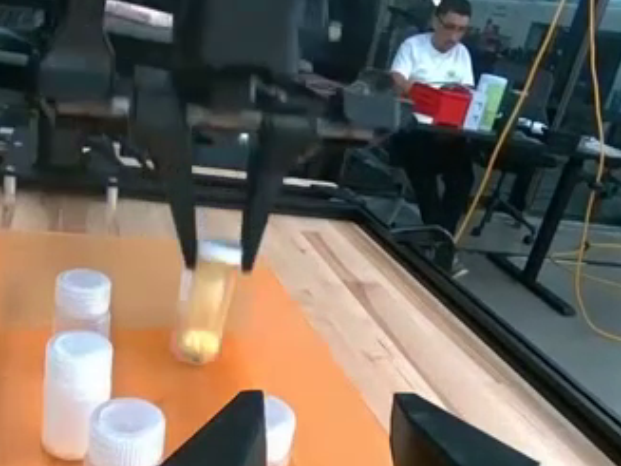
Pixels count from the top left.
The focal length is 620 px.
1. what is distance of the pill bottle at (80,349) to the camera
Depth: 301 mm.
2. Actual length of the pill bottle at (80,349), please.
My estimate is 67 mm.
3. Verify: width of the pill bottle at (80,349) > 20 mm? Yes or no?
yes
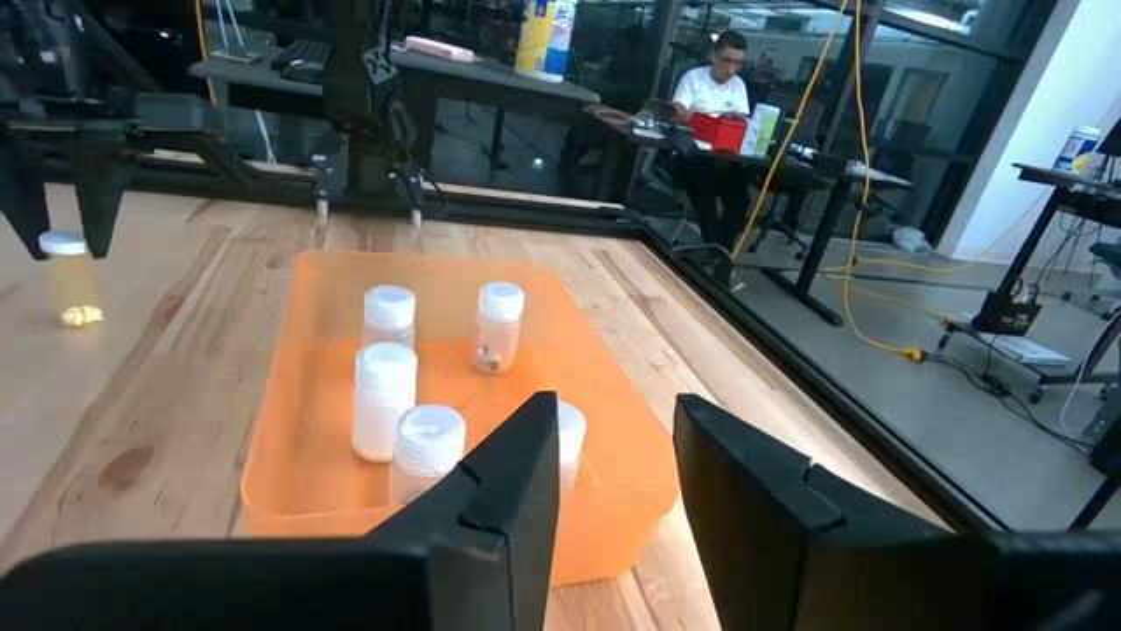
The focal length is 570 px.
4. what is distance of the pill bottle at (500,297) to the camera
Depth: 402 mm.
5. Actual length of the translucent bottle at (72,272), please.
My estimate is 64 mm.
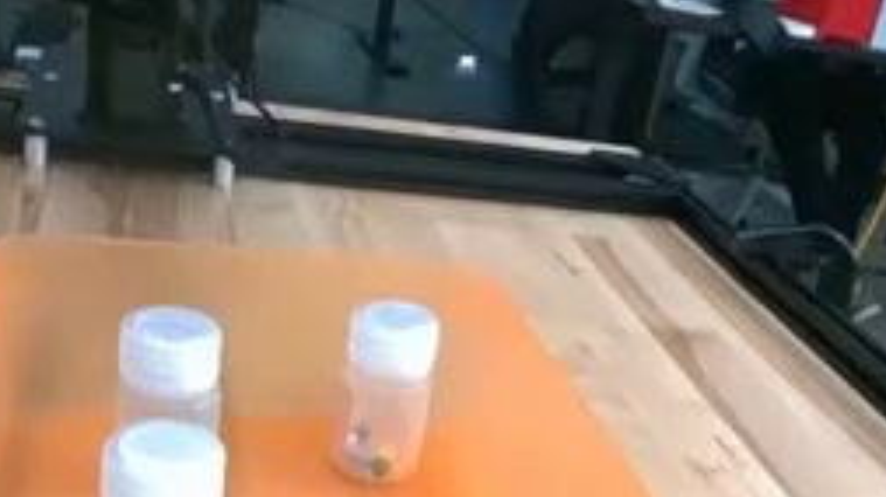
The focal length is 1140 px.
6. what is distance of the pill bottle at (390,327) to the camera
Depth: 405 mm.
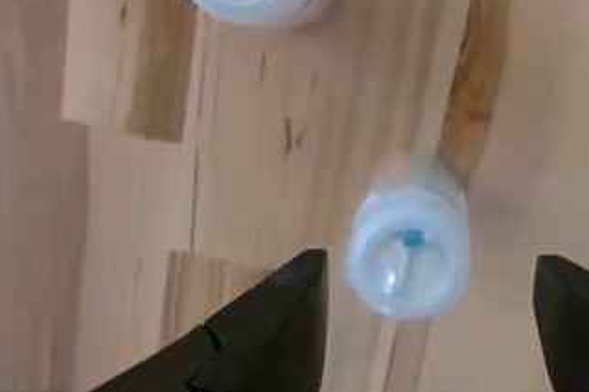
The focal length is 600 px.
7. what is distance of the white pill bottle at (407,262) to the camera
Depth: 155 mm.
